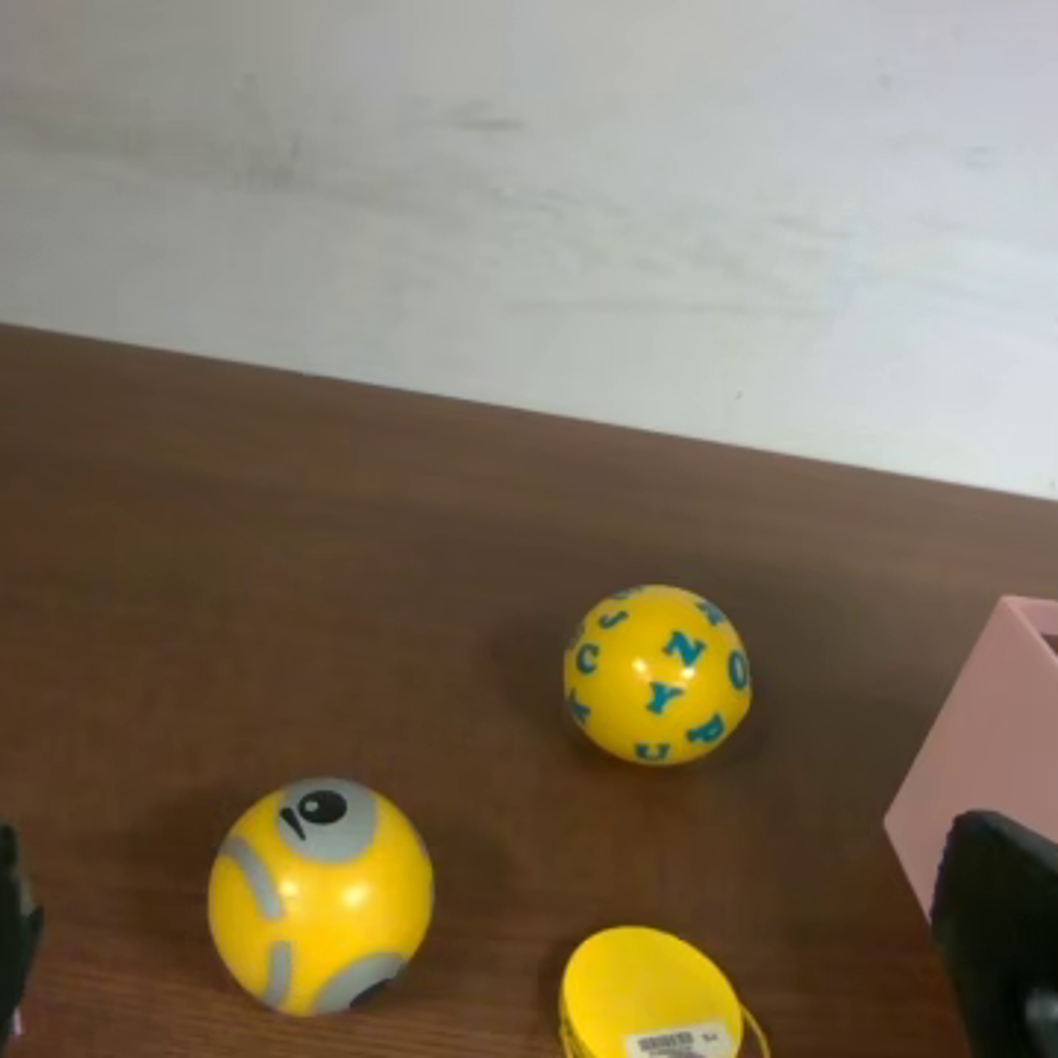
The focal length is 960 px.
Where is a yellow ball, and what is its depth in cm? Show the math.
Pixel: (656, 671)
Edges: (565, 675), (747, 675)
Span in the image = 747 - 565 = 182 px
Actual span ≈ 6.3 cm
Distance from the camera = focal length · actual span / span in the image = 960 · 6.3 / 182 = 33.2 cm
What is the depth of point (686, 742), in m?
0.326
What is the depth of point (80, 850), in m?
0.285
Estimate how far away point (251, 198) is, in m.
0.569
